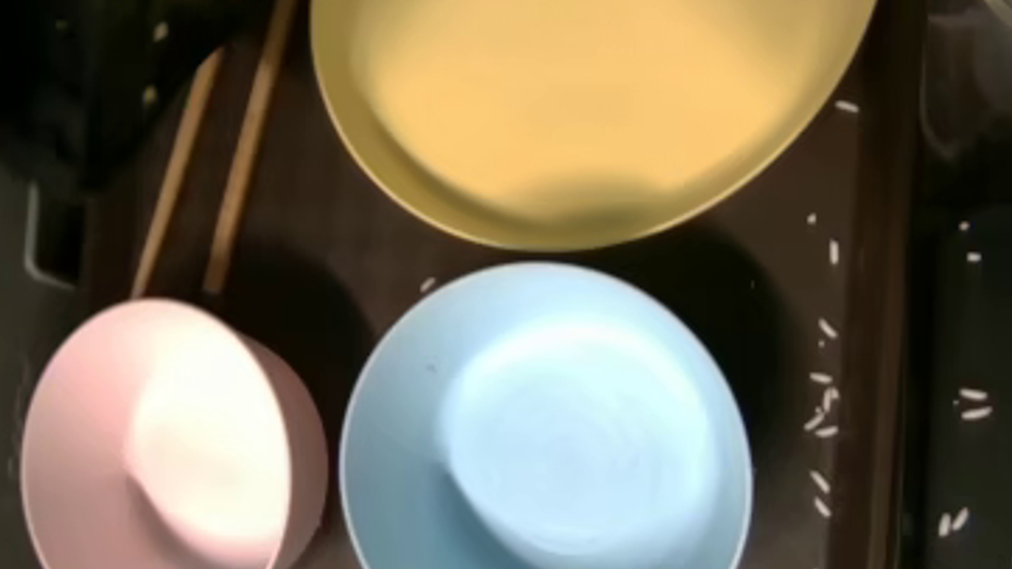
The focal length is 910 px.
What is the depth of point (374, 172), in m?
0.313
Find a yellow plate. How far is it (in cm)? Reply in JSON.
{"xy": [592, 4], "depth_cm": 30.2}
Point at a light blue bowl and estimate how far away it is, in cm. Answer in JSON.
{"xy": [542, 441], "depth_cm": 29.8}
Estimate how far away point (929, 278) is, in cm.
25.7
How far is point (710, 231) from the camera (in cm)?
28.3
